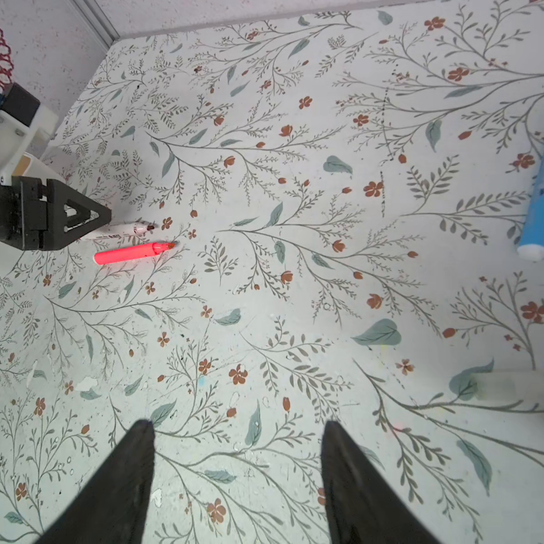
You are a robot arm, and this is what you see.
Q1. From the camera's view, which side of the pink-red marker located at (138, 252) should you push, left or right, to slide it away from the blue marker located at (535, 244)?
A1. right

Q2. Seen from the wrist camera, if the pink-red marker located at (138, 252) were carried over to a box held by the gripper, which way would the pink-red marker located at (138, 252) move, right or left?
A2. right

